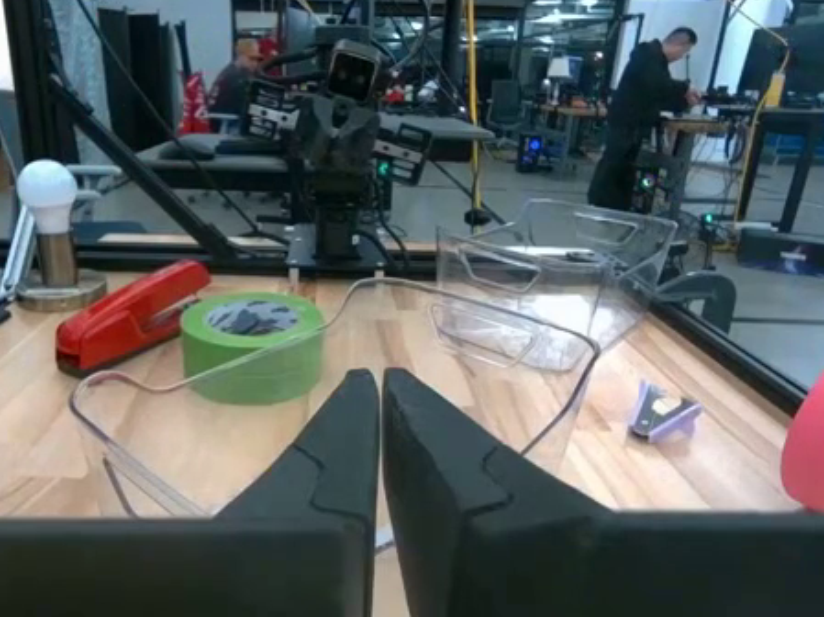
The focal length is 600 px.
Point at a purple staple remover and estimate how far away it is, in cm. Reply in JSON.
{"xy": [650, 425], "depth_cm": 43.7}
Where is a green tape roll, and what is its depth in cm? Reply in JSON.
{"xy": [233, 324], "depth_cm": 50.3}
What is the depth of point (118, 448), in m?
0.390
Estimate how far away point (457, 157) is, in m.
1.246
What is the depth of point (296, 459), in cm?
7.0
